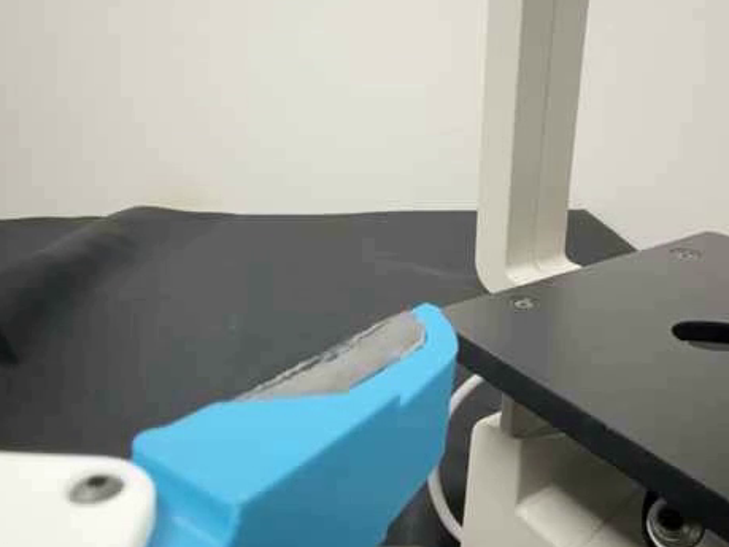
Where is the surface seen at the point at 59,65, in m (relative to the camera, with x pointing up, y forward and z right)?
(0.288, 0.942, -0.422)

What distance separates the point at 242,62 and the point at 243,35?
0.116ft

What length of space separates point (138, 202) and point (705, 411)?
927 millimetres

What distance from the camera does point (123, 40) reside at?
0.922m

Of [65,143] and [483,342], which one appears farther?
[65,143]

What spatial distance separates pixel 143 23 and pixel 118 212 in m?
0.281

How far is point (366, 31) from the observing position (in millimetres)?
898

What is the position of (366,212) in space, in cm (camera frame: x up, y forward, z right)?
(9.1, 102.1, 0.2)

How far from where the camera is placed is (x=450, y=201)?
0.988 meters

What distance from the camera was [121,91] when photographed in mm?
951

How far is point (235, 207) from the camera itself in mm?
1013

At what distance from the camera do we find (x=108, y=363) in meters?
0.645

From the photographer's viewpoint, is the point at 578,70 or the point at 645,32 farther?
the point at 645,32

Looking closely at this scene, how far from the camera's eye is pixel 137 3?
90.1 cm

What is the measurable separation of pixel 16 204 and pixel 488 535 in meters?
0.940

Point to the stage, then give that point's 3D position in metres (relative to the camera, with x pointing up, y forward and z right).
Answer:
(636, 363), at (-0.031, 0.247, 0.095)

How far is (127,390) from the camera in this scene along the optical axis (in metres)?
0.604

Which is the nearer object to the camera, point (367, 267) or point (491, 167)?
point (491, 167)
